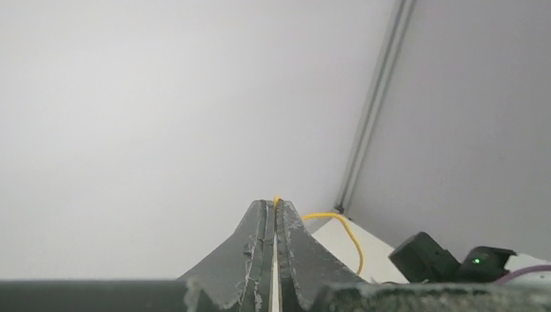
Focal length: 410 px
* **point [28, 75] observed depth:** 0.343 metres.
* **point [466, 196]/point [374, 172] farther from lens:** Point [374, 172].
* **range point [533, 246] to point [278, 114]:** 0.562 metres.
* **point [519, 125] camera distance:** 0.730 metres.
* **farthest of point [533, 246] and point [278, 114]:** Point [533, 246].
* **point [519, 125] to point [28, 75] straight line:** 0.750 metres.
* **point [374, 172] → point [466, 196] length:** 0.211 metres.
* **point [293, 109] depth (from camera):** 0.686 metres.
